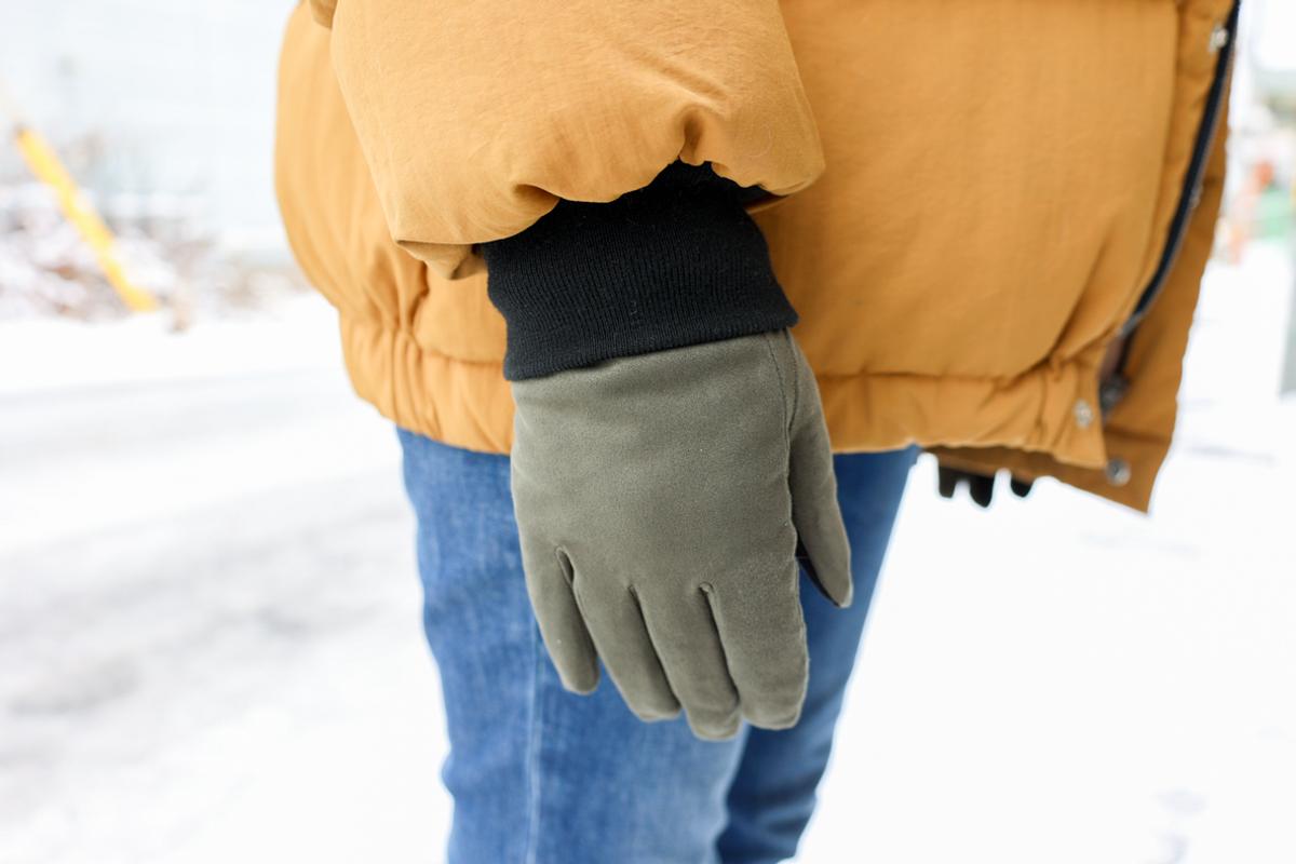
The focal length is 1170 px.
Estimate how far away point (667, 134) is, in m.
0.503
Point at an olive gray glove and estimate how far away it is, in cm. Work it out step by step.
Position in the image: (679, 525)
Edge pixels: (660, 354), (706, 734)
Size in the image = sqrt((706 - 660)^2 + (734 - 354)^2) = 383 px
Physical size: about 19.2 cm
Distance = focal length * physical size / size in the image = 1170 * 19.2 / 383 = 58.7 cm
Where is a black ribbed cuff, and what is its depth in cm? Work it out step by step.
Position in the image: (635, 277)
Edge pixels: (495, 305), (767, 247)
Size in the image = sqrt((767 - 495)^2 + (305 - 247)^2) = 278 px
Physical size: about 13.2 cm
Distance = focal length * physical size / size in the image = 1170 * 13.2 / 278 = 55.6 cm
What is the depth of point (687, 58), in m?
0.510
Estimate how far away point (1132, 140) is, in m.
0.649
